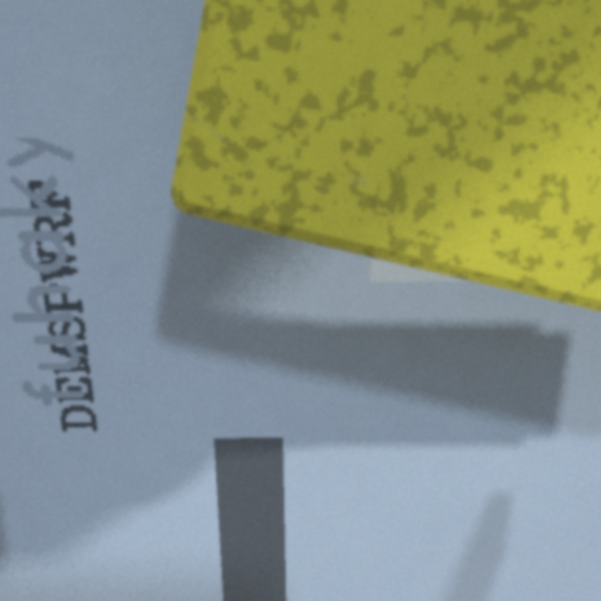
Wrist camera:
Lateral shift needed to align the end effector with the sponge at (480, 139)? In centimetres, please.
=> 2.4 centimeters to the right
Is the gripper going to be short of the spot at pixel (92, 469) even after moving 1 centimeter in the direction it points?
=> Yes
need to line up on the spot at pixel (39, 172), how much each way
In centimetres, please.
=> 4.4 centimeters to the left, 4.1 centimeters up
